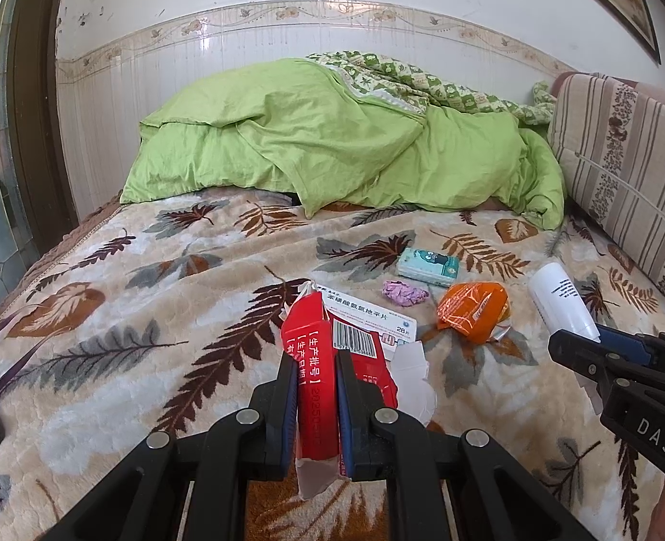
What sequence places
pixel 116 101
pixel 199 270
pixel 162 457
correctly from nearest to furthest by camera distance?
pixel 162 457, pixel 199 270, pixel 116 101

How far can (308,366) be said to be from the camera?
108mm

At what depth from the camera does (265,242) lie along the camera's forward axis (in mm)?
407

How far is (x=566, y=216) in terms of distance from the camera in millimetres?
618

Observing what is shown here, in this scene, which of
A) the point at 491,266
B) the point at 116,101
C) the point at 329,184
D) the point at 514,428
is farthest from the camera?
the point at 116,101

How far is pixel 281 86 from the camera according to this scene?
50.9 cm

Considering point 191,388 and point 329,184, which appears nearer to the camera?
point 191,388

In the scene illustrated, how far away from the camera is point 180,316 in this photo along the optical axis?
260mm

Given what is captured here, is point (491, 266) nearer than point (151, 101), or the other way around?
point (491, 266)

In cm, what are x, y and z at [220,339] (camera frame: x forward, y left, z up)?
(24.4, 9.9, -6.1)

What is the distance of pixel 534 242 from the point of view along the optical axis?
47.0 cm

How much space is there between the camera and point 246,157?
20.23 inches

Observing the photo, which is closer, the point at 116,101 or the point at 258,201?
the point at 258,201

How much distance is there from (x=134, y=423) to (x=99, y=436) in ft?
0.11

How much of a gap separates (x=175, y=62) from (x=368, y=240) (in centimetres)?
84.3

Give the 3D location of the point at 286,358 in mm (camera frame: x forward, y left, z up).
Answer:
(112, 18, -34)

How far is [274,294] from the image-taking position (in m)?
0.31

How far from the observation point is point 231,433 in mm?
67

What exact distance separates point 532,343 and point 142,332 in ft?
1.28

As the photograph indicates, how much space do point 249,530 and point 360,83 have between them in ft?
2.51

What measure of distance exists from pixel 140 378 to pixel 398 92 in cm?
69.6

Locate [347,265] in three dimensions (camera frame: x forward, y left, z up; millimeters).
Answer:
(366, -18, 6)

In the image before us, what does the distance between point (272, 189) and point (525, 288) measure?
0.46m
